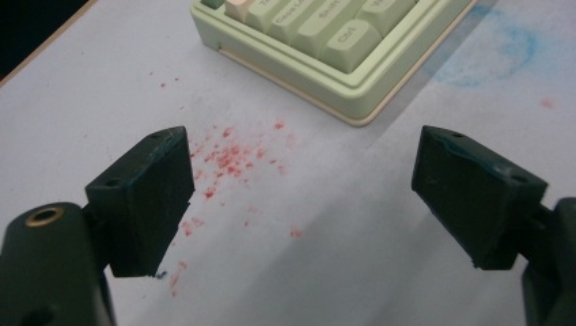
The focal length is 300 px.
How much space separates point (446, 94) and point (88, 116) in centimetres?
24.9

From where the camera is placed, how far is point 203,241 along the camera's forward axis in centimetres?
13.9

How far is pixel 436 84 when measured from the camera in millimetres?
132

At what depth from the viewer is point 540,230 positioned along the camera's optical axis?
64 mm

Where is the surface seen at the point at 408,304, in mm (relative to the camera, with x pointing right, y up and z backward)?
(40, -47, -98)

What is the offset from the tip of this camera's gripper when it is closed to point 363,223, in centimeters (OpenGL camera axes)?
(2.5, -2.8, -0.8)

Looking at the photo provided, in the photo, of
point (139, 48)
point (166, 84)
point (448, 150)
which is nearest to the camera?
point (448, 150)

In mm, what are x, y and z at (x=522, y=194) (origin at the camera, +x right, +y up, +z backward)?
(52, -7, -65)

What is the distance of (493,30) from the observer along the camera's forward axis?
13.3 centimetres

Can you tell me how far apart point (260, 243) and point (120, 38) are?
0.258 meters

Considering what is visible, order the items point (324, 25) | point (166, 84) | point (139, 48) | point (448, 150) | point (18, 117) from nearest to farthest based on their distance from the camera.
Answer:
point (448, 150)
point (324, 25)
point (166, 84)
point (139, 48)
point (18, 117)

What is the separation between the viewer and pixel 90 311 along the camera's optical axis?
0.046 metres

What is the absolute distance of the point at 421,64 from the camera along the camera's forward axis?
138 millimetres

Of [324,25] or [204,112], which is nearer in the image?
[324,25]

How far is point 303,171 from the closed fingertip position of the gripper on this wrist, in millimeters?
30

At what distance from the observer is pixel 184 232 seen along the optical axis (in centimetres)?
14.6

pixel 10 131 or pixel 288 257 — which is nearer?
pixel 288 257

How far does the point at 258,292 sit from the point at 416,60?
121mm

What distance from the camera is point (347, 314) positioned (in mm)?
103

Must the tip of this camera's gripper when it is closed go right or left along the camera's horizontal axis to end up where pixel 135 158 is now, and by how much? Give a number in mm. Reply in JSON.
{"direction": "left", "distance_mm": 47}

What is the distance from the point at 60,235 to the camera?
0.060m

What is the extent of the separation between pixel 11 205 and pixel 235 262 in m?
0.197

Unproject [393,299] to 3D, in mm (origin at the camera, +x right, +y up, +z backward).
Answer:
(36, -47, -101)

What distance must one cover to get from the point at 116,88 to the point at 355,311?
237 mm

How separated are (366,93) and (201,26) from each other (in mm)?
127

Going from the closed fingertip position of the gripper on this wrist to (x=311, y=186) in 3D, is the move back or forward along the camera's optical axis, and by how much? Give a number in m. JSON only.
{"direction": "forward", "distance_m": 0.024}

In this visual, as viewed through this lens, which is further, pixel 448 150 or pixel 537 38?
pixel 537 38
